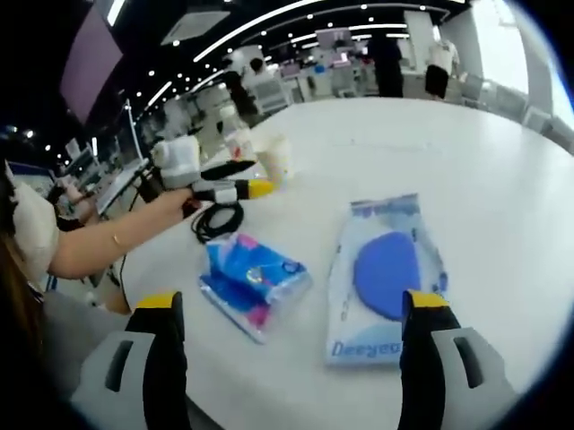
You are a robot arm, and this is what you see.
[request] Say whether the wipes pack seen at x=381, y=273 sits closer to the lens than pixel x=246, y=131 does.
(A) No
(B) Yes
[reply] B
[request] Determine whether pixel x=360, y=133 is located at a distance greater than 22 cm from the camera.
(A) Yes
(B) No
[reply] A
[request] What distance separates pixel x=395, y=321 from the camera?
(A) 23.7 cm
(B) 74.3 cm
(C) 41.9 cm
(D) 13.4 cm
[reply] D
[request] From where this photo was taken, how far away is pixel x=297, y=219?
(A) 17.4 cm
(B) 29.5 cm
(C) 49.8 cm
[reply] B
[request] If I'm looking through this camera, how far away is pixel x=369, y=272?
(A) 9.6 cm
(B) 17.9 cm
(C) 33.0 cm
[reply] B
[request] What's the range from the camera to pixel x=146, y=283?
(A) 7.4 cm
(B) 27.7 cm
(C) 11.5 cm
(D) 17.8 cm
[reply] B
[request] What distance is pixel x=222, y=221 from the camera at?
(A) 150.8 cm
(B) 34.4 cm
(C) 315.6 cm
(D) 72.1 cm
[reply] B
